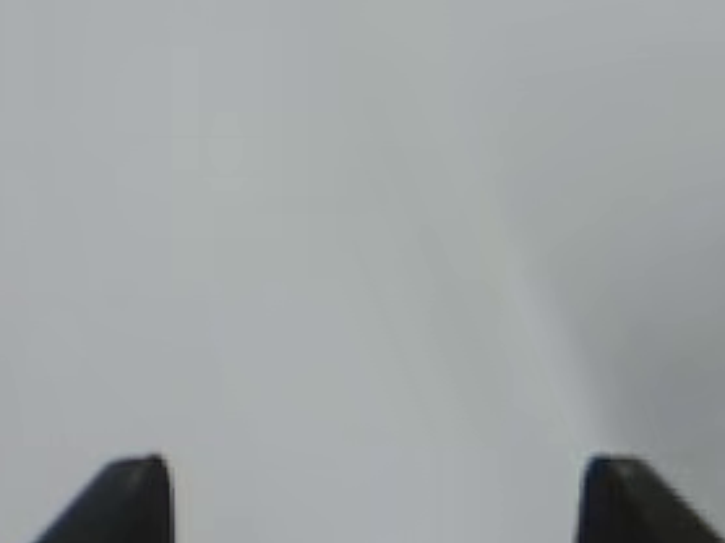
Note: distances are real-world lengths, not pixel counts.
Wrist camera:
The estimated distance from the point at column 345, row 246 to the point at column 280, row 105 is 5.3 cm.
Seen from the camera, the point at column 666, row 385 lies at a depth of 40.9 cm.
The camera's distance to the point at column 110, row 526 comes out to 10.2 cm.
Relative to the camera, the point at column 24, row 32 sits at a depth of 44.1 cm.
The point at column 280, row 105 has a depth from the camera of 43.0 cm.
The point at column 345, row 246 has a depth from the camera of 42.2 cm.
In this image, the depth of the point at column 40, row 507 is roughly 42.2 cm.
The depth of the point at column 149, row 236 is 42.9 cm.
